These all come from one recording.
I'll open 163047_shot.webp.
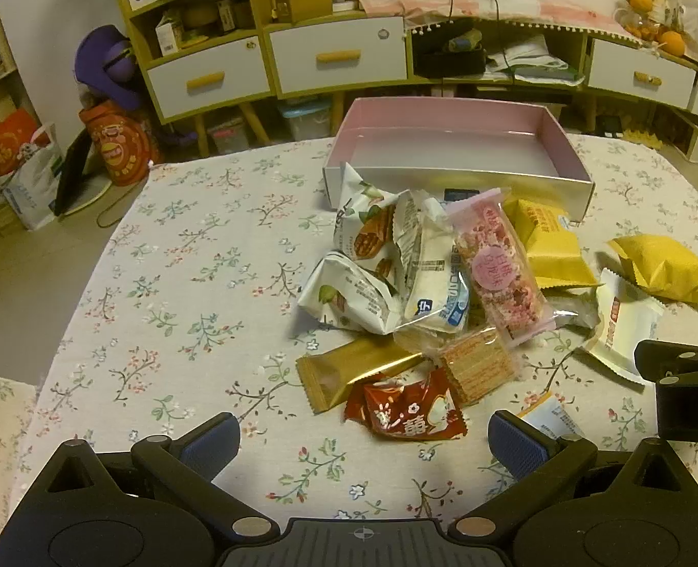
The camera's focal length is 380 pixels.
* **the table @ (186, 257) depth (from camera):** 0.37 m
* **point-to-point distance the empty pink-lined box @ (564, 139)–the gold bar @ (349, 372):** 0.34 m
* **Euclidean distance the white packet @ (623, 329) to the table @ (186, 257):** 0.40 m
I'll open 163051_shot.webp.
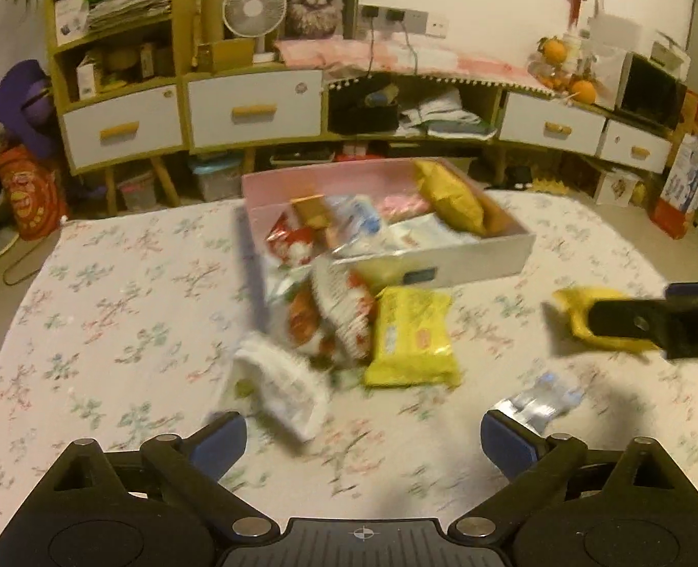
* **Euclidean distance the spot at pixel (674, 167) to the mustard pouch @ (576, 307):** 1.57 m
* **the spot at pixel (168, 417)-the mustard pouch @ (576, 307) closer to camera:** the spot at pixel (168, 417)
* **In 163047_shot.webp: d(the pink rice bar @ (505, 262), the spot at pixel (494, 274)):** 0.01 m
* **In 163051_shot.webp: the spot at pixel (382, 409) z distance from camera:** 0.24 m
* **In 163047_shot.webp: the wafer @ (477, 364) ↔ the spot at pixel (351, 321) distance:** 0.09 m
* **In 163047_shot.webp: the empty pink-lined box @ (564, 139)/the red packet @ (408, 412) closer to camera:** the red packet
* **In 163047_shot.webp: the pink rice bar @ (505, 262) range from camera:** 0.22 m
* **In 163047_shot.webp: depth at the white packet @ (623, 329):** 0.22 m
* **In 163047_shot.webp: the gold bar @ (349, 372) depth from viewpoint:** 0.24 m
